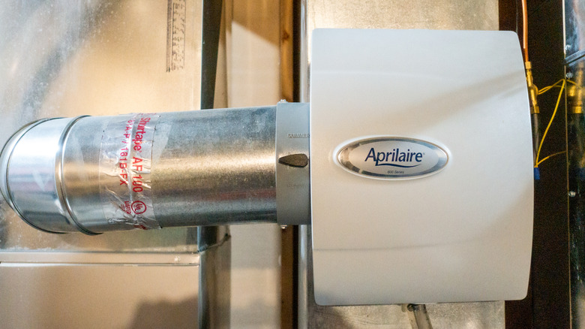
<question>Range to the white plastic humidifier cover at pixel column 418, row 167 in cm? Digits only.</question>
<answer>56.7</answer>
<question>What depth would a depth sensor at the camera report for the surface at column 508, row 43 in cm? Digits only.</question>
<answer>61.9</answer>
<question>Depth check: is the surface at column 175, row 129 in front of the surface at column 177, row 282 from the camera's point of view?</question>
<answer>yes</answer>
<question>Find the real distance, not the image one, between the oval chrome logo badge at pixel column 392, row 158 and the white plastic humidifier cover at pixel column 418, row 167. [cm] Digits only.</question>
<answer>3.8</answer>
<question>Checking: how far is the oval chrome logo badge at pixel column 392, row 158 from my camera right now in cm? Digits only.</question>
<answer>56.7</answer>
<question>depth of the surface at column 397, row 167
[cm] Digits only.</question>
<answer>56.8</answer>
